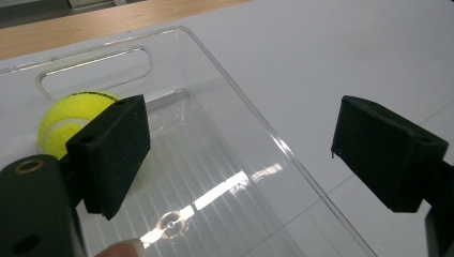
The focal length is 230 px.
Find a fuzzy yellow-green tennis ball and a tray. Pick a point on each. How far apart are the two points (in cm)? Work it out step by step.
Fuzzy yellow-green tennis ball: pixel (76, 109), depth ≈ 15.1 cm
Tray: pixel (210, 206), depth ≈ 18.8 cm
Offset across the image ≈ 11.3 cm
Depth offset = 18.8 - 15.1 = 3.7 cm
Total distance = √(offset across the image² + depth offset²) = √(11.3² + 3.7²) = 11.9 cm
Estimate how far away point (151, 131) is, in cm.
22.4
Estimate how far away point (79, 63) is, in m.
0.173
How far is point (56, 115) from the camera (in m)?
0.150
